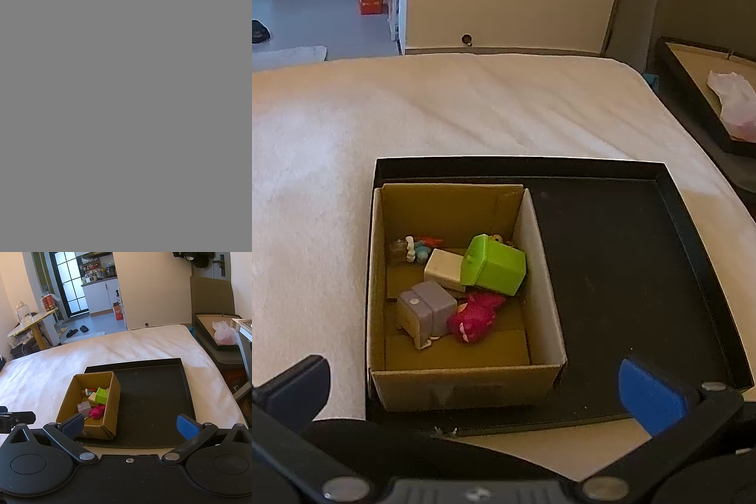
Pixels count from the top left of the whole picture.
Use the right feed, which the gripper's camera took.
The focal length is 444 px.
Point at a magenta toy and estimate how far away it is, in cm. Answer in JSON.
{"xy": [477, 322], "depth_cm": 40.2}
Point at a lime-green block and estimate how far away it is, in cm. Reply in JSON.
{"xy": [496, 265], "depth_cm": 40.8}
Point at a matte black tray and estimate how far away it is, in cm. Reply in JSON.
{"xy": [625, 274], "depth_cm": 50.8}
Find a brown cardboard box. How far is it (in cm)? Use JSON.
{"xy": [467, 381], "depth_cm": 32.3}
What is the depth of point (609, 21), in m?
1.74
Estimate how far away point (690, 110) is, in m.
0.82
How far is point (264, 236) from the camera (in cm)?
49.1
